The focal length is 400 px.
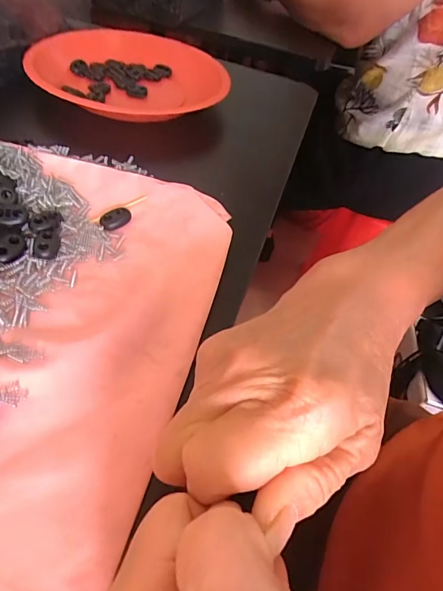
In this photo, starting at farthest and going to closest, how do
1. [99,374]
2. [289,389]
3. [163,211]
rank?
[163,211], [99,374], [289,389]

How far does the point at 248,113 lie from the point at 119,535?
0.558 metres

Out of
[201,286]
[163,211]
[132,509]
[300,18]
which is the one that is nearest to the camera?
[132,509]

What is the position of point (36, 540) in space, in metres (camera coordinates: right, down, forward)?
(-0.071, 0.094, 0.155)

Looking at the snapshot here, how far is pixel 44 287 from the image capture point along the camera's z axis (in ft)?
0.762

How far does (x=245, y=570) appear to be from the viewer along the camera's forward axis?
90 mm

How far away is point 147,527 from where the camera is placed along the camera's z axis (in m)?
0.120

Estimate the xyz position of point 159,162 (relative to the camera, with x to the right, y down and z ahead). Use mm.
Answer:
(-102, -221, 669)

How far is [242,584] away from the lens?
8.8 cm

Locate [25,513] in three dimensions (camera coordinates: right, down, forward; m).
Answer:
(-0.078, 0.087, 0.161)

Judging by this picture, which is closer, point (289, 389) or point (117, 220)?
point (289, 389)

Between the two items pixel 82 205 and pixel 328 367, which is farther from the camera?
pixel 82 205

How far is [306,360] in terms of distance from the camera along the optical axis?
0.468 feet

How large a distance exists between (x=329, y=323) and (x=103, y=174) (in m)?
0.218

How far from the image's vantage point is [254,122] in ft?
1.954

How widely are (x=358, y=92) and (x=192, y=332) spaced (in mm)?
710

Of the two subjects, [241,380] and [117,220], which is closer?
[241,380]

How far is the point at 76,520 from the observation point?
0.528ft

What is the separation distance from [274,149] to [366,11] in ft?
0.825

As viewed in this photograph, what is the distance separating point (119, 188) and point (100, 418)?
17.6cm

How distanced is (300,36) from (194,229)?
57.2 cm

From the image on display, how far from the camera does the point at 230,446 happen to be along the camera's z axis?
127 millimetres

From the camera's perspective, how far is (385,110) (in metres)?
0.693
